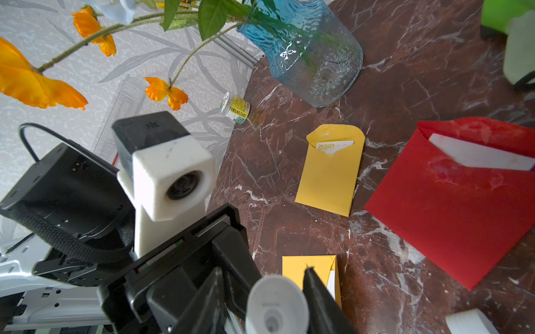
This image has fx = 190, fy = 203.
**After mirroring the image left-to-right, on which side of the gripper, left or right, would the red envelope located at [461, 211] sit?**
left

**When painting this scene from back to front, would the white card located at [329, 147] be painted after the red envelope located at [461, 211]?**
no

**From the wrist camera's view, on which side of the gripper, left or right, could another object sit without sharing the small yellow envelope located at [324, 263]'s side?**
left

**Which would a lidar pulse from the camera bounce back from later: the red envelope located at [461, 211] or the small yellow envelope located at [324, 263]?**
the small yellow envelope

**Picture this frame reflected across its vertical center line. On which side of the red envelope located at [461, 211], right or left, does the white card located at [329, 147] land?**
right

**If the white card located at [329, 147] were moved farther out on its current side of the gripper, which way would it go in the image, left or right?**
right

